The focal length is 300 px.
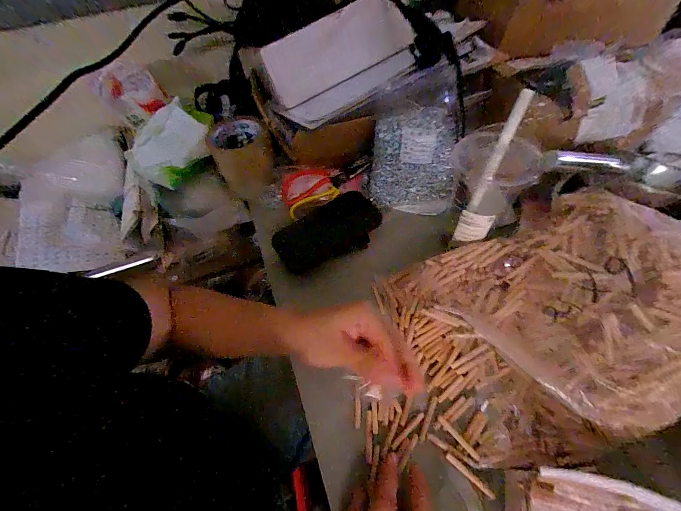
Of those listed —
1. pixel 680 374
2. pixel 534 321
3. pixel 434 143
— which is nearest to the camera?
pixel 680 374

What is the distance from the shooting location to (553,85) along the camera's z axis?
1.300 ft

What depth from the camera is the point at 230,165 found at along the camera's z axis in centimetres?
50.1

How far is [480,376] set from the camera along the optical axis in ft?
1.121

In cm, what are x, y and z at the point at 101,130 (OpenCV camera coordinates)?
(-40.4, -21.2, 50.6)

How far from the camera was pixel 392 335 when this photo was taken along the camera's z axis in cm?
37.0

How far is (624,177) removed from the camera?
33.9 centimetres

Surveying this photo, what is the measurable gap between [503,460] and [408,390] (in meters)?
0.107

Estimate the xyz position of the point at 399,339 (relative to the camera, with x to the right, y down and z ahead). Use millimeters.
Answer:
(73, 103, 366)

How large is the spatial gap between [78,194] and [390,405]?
2.009 feet

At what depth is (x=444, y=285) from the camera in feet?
1.231

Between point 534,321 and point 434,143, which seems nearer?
point 534,321

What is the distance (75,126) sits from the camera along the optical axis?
1.632ft

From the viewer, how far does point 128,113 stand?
48.9cm

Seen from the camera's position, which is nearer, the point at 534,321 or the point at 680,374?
the point at 680,374

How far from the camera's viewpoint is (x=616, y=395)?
285 millimetres

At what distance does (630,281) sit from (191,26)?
2.241ft

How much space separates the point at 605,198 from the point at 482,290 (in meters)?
0.163

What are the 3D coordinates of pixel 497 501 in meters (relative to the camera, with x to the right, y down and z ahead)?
(0.146, 0.230, 0.280)

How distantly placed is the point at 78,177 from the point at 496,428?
721 mm

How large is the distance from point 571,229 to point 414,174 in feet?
0.670

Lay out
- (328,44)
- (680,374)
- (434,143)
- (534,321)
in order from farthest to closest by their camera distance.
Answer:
(328,44) > (434,143) > (534,321) > (680,374)

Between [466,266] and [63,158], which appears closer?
[466,266]
